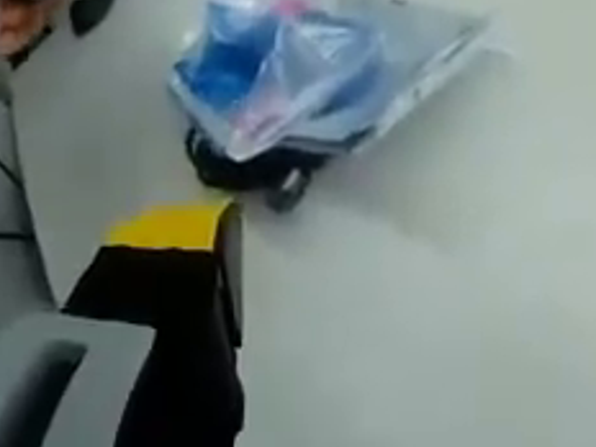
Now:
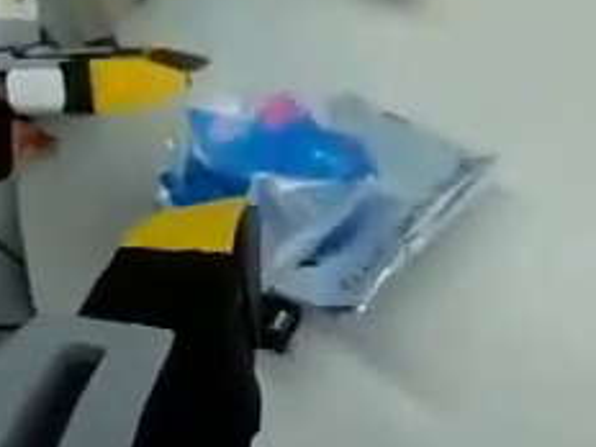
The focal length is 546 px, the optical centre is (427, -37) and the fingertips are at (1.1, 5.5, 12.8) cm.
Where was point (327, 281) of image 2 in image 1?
[340, 126]
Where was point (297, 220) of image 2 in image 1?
[314, 68]
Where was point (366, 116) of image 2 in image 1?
[371, 5]
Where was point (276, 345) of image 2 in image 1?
[286, 205]
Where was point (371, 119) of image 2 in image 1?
[376, 7]
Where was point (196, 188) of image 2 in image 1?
[212, 71]
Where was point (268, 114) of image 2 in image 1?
[280, 9]
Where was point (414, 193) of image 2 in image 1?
[419, 56]
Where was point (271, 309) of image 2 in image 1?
[284, 167]
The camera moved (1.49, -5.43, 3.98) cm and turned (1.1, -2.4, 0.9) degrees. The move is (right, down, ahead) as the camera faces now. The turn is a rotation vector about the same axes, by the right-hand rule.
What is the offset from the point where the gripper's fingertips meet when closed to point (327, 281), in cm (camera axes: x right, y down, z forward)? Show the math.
Match in image 1: (340, 126)
Lens distortion: too large to triangulate
Estimated depth ≈ 19.6 cm
Right of the camera ≈ -4.2 cm
Down from the camera ≈ 13.3 cm
From the fingertips = (right, down, depth) - fingertips = (-4.2, 13.3, 19.6) - (1.1, 5.5, 12.8) = (-5.3, 7.8, 6.8) cm
Is that point where the fingertips would close? no
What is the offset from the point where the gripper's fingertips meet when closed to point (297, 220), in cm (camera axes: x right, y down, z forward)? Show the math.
Match in image 1: (314, 68)
Lens distortion: too large to triangulate
Estimated depth ≈ 21.0 cm
Right of the camera ≈ -5.6 cm
Down from the camera ≈ 11.1 cm
From the fingertips = (right, down, depth) - fingertips = (-5.6, 11.1, 21.0) - (1.1, 5.5, 12.8) = (-6.7, 5.6, 8.2) cm
Is that point where the fingertips would close? no
